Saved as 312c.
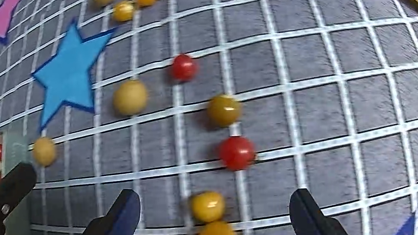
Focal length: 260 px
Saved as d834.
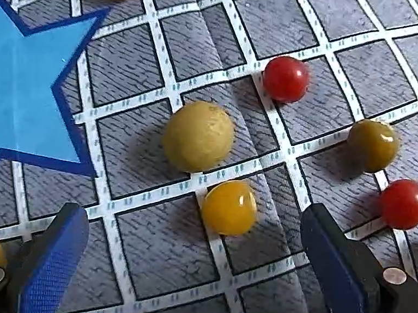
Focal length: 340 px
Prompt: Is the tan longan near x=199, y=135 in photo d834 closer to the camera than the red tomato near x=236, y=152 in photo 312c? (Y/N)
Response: Y.

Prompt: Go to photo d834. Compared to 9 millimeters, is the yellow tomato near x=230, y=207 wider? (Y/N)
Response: Y.

